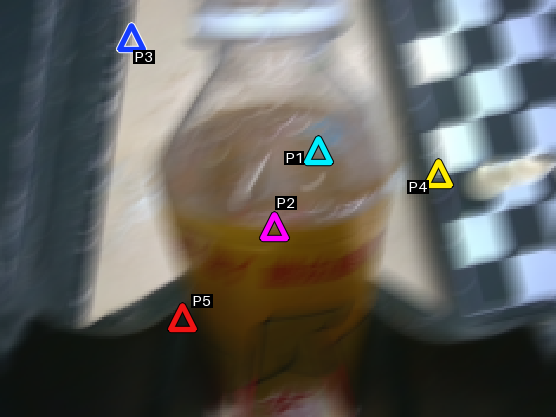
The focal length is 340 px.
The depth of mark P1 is 6.8 cm.
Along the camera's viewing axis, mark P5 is 8.0 cm out.
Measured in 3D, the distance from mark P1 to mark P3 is 29.5 cm.
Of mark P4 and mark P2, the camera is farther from mark P4.
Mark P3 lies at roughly 28.9 cm from the camera.
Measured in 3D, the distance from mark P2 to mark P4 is 23.0 cm.
